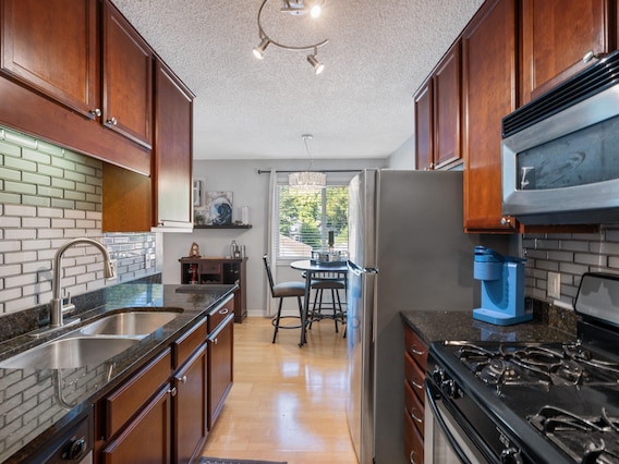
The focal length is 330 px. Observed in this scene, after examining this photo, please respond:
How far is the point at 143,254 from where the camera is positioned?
2.50 m

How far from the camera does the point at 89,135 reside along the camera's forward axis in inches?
53.4

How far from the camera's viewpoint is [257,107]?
283 centimetres

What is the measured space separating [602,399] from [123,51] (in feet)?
7.34

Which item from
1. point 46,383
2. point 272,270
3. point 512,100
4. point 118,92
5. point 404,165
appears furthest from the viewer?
point 272,270

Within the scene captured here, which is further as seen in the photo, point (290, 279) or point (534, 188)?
point (290, 279)

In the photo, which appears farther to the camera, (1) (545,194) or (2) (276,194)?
(2) (276,194)

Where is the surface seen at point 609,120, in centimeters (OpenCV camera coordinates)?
(72, -27, 81)

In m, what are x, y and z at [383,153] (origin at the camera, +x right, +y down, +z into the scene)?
(1.02, -1.10, 4.62)

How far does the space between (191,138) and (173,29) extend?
2.82 ft

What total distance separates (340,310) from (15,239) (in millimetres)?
3693

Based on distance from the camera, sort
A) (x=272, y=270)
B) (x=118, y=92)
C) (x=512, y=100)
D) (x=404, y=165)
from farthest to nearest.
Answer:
1. (x=272, y=270)
2. (x=404, y=165)
3. (x=118, y=92)
4. (x=512, y=100)

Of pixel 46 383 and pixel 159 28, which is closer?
pixel 46 383

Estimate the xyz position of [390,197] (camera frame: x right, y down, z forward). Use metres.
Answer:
(0.43, -0.18, 1.76)

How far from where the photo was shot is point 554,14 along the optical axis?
43.6 inches

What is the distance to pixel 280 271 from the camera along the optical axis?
5.05m

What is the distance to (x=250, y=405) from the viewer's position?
8.15ft

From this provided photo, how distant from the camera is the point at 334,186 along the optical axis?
5.03m

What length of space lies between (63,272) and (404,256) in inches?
69.5

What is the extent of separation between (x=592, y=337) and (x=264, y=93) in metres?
2.38

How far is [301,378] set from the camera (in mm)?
2941

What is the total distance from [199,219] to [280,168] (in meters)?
1.44

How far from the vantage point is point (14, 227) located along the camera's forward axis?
137 cm
